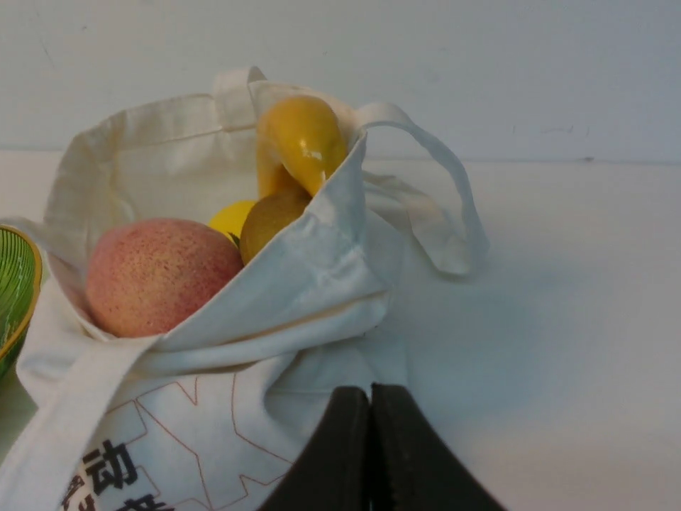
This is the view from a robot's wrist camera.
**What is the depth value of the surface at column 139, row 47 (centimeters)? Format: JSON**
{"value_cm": 48.8}

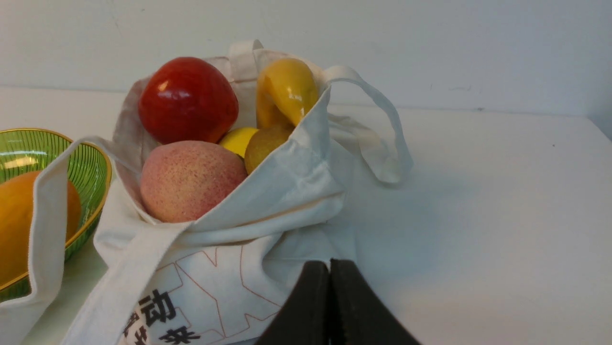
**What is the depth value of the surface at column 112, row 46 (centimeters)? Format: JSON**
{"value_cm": 50.8}

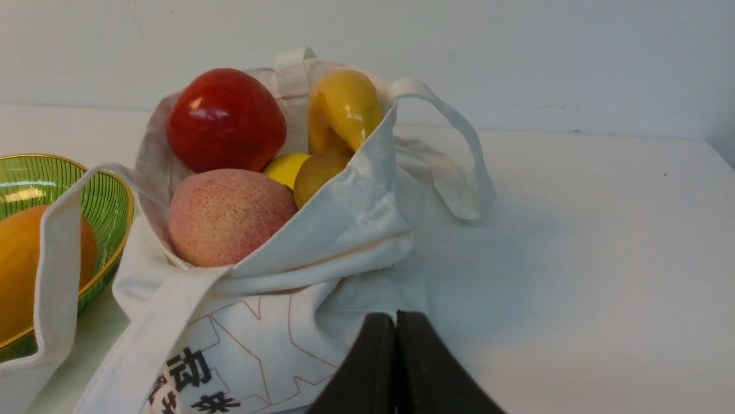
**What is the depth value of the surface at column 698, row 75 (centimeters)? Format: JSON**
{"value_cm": 48.9}

